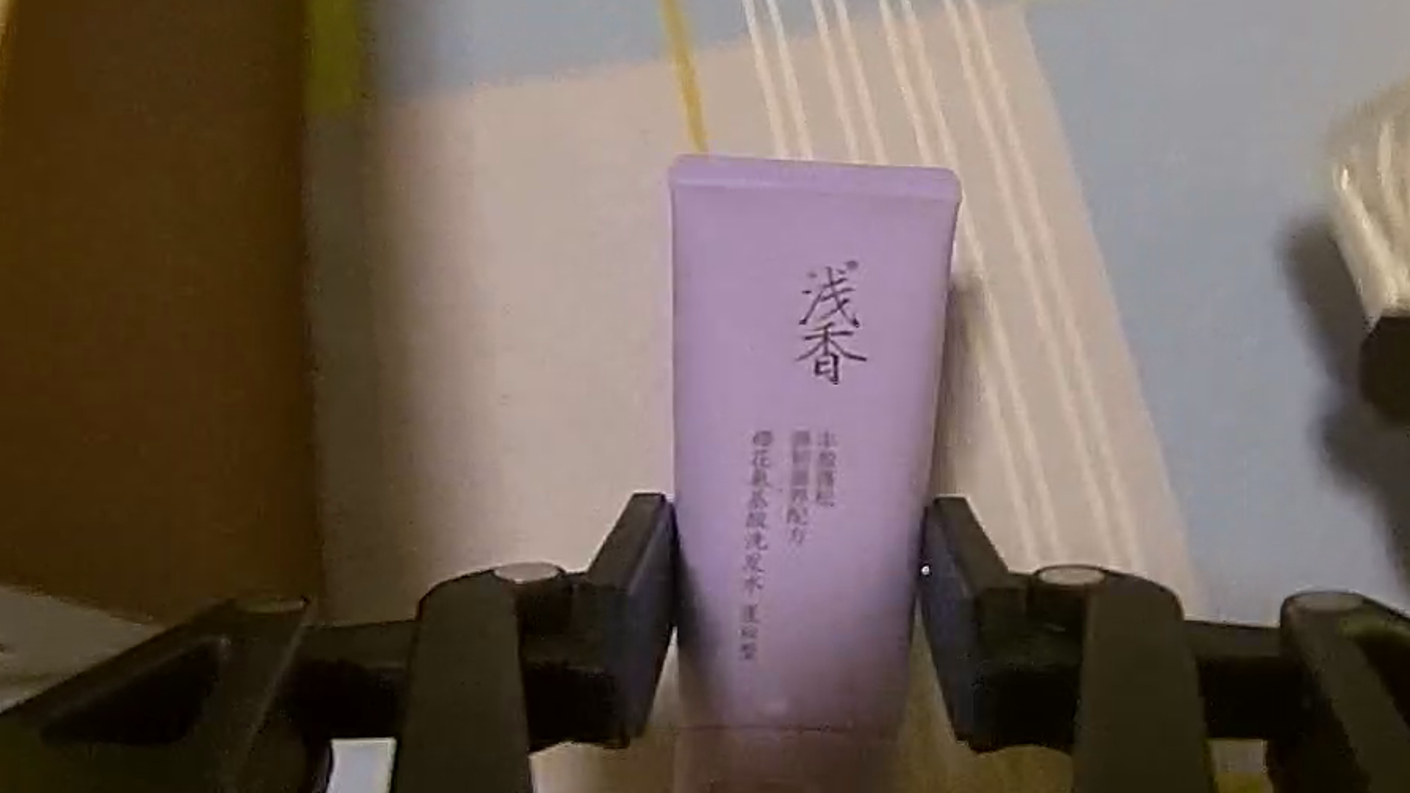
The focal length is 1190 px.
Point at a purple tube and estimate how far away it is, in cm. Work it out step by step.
Position in the image: (806, 401)
Edges: (674, 496), (921, 509)
Size in pixels = sqrt((921 - 674)**2 + (509 - 496)**2) = 247 px
True size ~ 3.0 cm
Depth = focal length * true size / size in pixels = 1190 * 3.0 / 247 = 14.5 cm
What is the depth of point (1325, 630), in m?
0.089
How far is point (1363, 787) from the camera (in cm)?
6.7
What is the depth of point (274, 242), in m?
0.185
